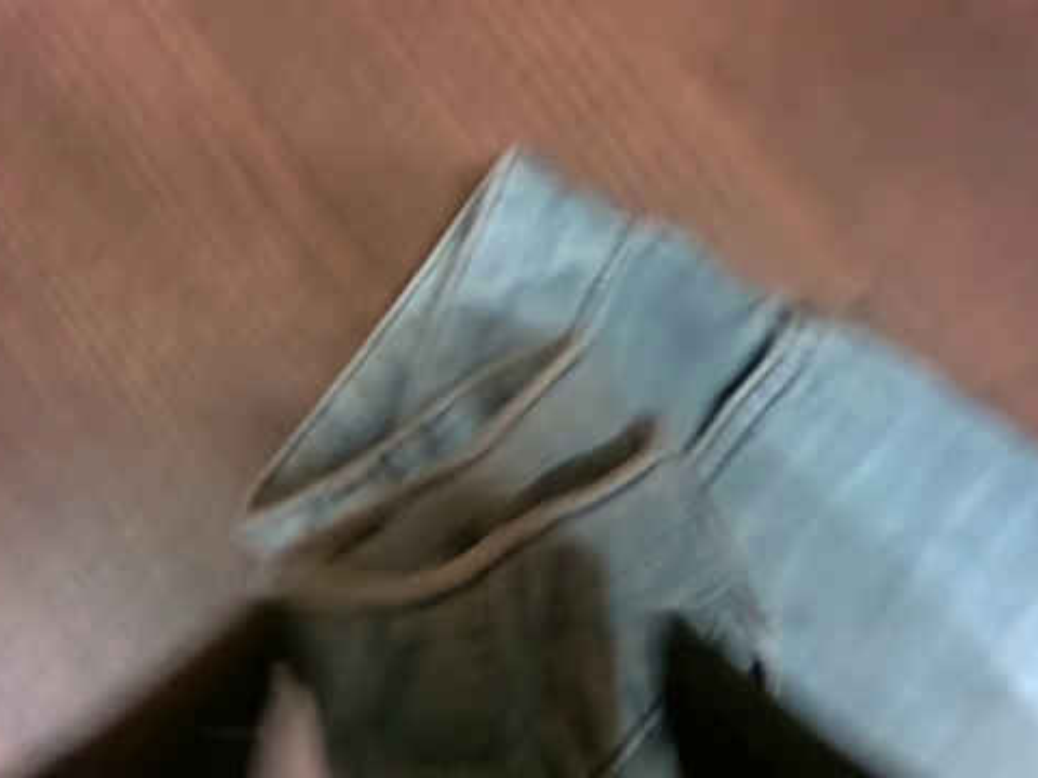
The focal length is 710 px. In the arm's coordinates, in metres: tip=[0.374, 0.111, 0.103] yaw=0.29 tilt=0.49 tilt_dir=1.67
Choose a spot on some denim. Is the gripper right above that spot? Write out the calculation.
Denim: pixel (954, 560)
Spot straight below the gripper: (435, 524)
Gap right in the picture: about 0.163 m
Gap up in the picture: about -0.015 m
Picture right, in the arm's axes = (cos(yaw), sin(yaw)) = (cos(0.29), sin(0.29)) = (0.958, 0.286)
Picture up, in the arm's axes = (-sin(yaw), cos(yaw)) = (-0.286, 0.958)
Move = gap right * picture right + gap up * picture up = 0.163 * (0.958, 0.286) + (-0.015) * (-0.286, 0.958) = (0.160, 0.032) m
Goal = tip + move = (0.374, 0.111) + (0.160, 0.032) = (0.534, 0.143) m
Distance to move = sqrt(0.160^2 + 0.032^2) = 0.163 m
Lined up (within 0.02 m)? 0.163 >= 0.02, so no
